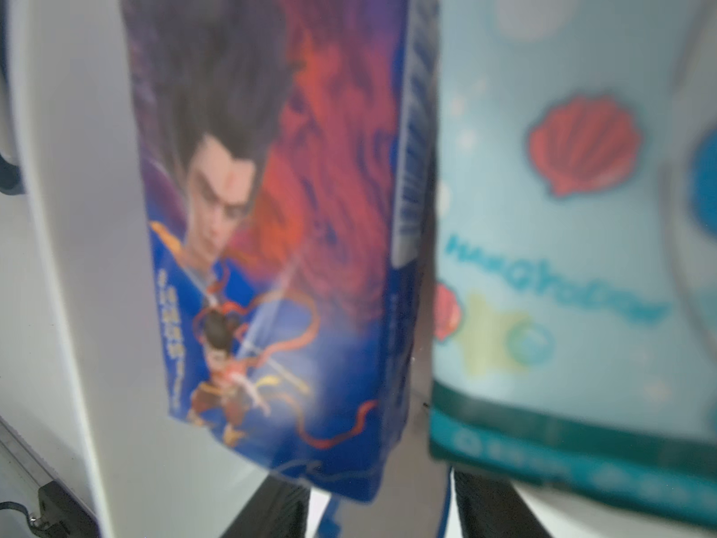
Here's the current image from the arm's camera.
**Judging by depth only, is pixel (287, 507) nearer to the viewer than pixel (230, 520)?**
yes

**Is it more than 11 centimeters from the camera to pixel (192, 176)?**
no

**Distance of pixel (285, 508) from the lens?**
7.1 centimeters

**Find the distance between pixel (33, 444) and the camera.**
25.9 centimeters

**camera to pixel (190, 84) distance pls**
5.3 centimeters

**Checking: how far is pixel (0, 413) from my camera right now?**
27.8 centimeters

